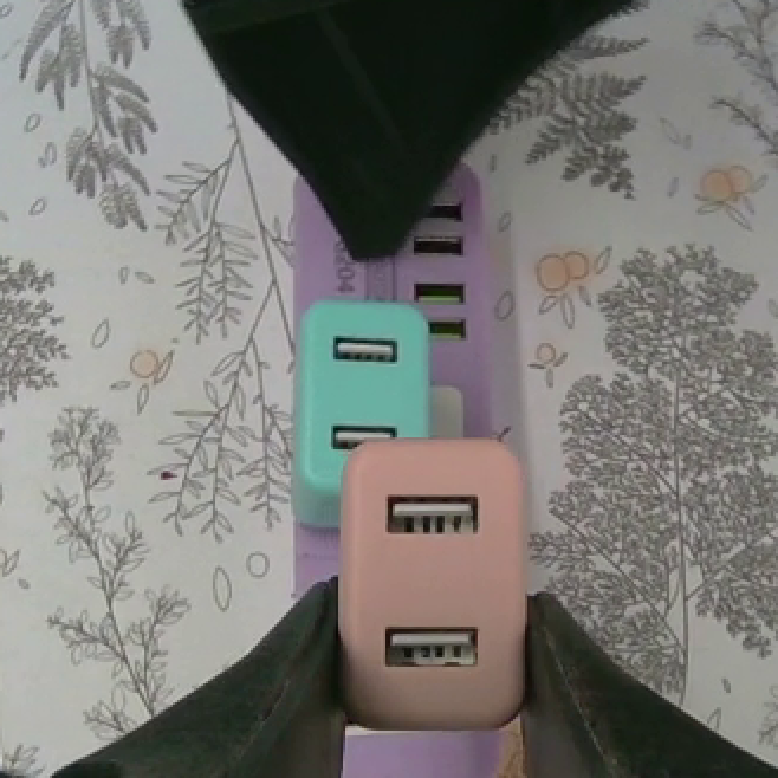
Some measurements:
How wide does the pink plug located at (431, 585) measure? 2.5 centimeters
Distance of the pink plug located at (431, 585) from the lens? The depth is 12.3 centimeters.
